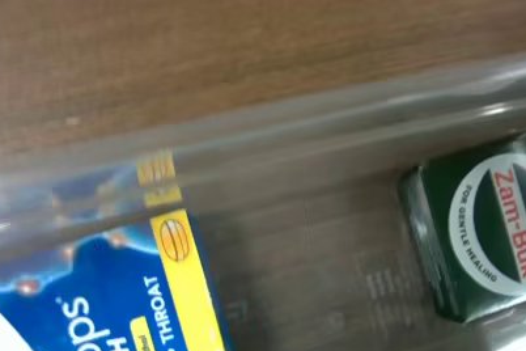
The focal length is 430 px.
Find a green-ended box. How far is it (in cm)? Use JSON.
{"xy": [488, 202], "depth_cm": 15.8}
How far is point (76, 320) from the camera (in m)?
0.133
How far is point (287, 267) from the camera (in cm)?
17.9
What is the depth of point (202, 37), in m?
0.176
